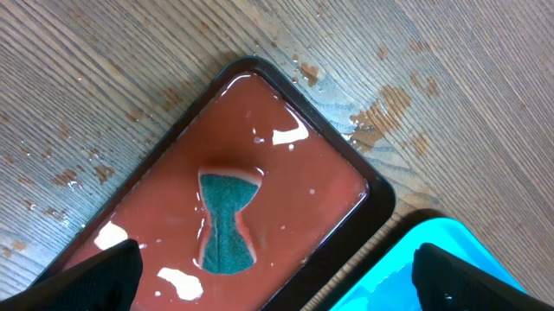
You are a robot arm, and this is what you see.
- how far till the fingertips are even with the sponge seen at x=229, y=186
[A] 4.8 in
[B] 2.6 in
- A
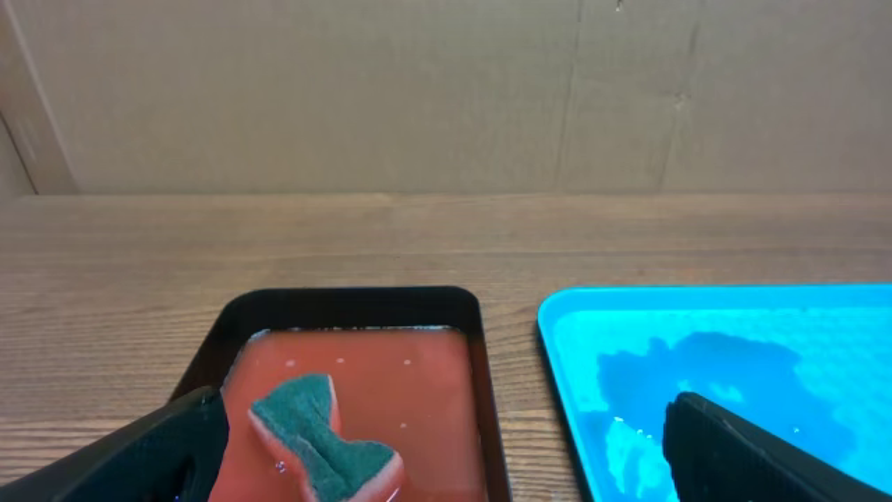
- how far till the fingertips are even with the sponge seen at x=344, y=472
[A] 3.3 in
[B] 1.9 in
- A
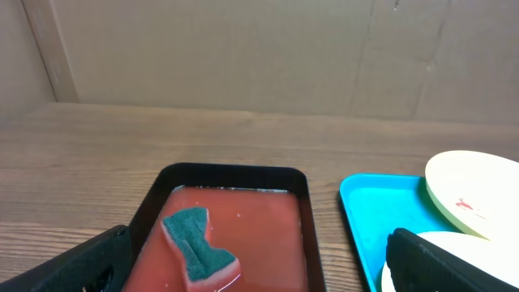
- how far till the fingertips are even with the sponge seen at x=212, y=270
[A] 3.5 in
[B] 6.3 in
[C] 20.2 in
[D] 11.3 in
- A
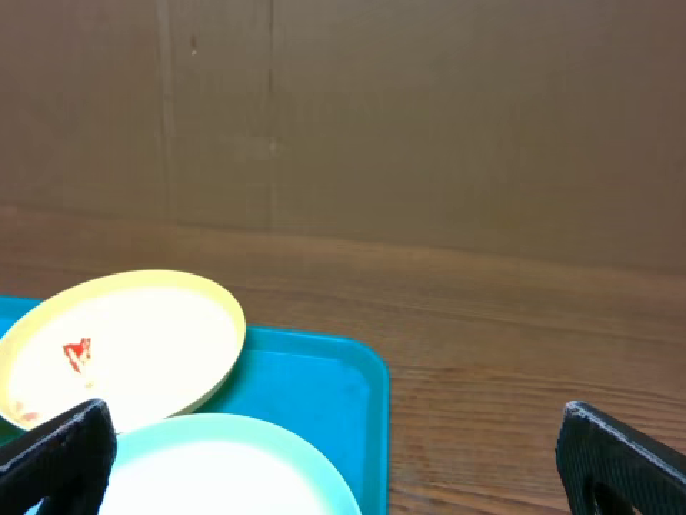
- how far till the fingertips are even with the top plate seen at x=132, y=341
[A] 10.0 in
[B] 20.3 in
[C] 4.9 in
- A
